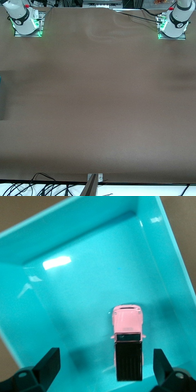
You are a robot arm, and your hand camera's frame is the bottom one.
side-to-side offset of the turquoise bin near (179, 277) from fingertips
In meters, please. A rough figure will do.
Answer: 0.09 meters right
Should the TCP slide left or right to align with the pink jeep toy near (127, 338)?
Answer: Right
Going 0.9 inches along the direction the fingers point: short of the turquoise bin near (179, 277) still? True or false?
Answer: True
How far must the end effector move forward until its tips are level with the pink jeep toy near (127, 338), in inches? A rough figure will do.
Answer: Roughly 4 inches
